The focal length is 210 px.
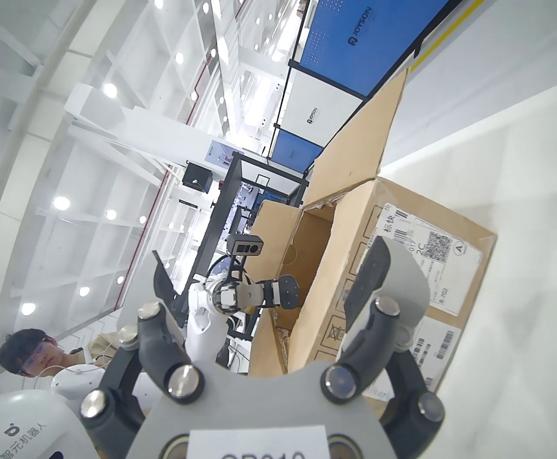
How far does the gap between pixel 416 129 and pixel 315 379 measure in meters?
2.04

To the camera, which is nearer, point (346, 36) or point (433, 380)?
point (433, 380)

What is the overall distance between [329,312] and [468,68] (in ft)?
6.28

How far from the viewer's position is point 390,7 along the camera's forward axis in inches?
60.72

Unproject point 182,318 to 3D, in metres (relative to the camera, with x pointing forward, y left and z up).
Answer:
(0.897, 0.379, -0.388)

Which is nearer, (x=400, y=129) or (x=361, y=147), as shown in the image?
(x=361, y=147)

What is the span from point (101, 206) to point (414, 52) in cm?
604.8

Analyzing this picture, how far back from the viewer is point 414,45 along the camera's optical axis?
1.77m

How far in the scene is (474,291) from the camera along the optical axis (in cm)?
21.5

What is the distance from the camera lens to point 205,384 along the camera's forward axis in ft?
0.20

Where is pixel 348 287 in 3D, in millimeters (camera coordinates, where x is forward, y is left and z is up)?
(202, -74, -59)

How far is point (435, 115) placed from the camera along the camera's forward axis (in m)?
1.39

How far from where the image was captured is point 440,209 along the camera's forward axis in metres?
0.20

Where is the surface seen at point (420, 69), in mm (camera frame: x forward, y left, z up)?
(1747, -1347, 1433)

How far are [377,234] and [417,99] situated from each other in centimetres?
215.4

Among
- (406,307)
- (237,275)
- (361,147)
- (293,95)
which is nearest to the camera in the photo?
(406,307)

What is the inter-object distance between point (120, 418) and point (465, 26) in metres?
2.43

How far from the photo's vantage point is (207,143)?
13.447ft

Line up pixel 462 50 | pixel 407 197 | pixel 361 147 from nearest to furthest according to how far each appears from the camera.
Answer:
1. pixel 407 197
2. pixel 361 147
3. pixel 462 50

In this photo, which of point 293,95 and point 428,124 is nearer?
point 428,124

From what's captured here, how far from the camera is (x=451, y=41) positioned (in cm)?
141.3

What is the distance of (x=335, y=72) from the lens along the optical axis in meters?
2.37

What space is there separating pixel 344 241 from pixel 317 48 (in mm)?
2779
